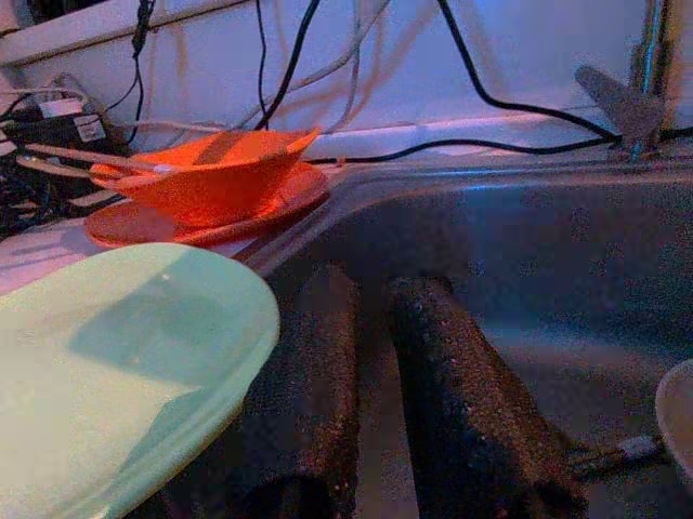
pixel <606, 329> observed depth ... 37.7 cm
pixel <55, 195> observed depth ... 50.9 cm
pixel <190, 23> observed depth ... 54.8 cm
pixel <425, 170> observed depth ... 43.2 cm
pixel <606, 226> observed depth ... 35.1 cm
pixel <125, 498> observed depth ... 10.3 cm
